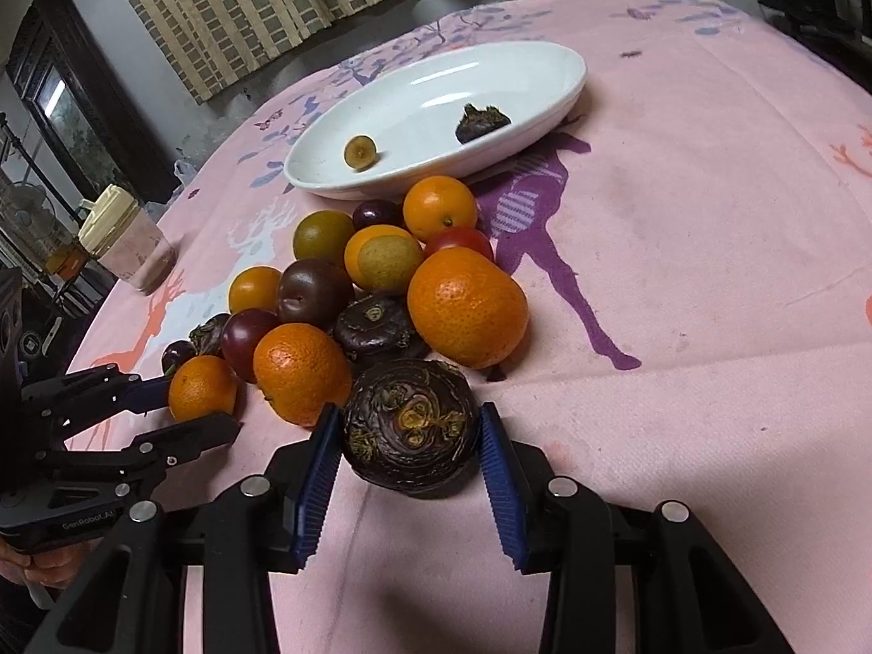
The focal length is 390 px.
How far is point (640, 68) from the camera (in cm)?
23.8
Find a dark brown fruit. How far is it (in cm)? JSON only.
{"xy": [409, 439], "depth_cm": 10.6}
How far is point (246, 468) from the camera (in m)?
0.16
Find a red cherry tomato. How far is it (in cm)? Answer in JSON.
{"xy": [459, 236], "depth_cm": 16.4}
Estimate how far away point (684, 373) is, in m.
0.11
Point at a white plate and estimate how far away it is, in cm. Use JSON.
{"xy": [409, 110], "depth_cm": 33.9}
